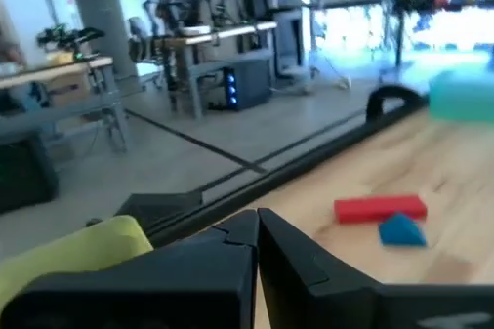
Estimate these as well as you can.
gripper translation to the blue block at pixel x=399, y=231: right: 16 cm; down: 11 cm; forward: 17 cm
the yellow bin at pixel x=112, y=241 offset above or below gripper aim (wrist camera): down: 11 cm
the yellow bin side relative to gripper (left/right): left
